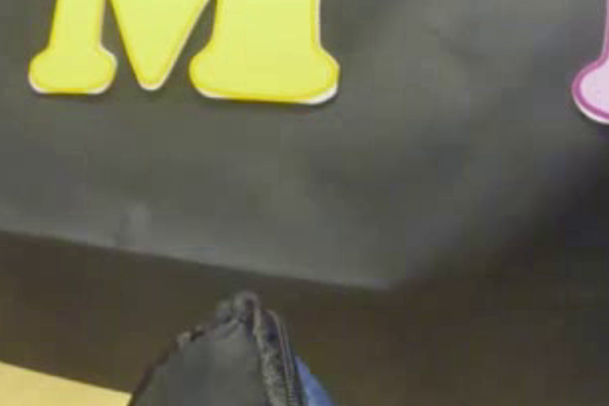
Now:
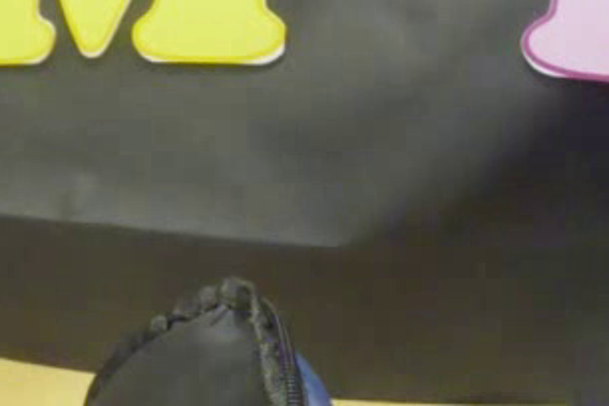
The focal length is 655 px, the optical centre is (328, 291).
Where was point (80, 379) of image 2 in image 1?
[121, 399]
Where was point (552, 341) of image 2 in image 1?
[595, 389]
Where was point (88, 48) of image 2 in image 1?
[147, 81]
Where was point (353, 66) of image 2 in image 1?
[404, 107]
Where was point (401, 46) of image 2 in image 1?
[452, 88]
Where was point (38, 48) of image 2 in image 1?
[99, 79]
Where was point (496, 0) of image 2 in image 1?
[548, 43]
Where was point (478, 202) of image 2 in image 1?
[525, 247]
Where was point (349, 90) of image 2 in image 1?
[400, 131]
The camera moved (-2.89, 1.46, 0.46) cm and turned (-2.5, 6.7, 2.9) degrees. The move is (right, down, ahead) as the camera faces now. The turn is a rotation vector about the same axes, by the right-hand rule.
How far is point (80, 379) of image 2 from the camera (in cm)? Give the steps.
In image 1: (121, 399)
Lens distortion: too large to triangulate
Estimated depth ≈ 64.5 cm
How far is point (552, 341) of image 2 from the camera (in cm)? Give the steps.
In image 1: (595, 389)
Lens distortion: too large to triangulate
Estimated depth ≈ 60.2 cm
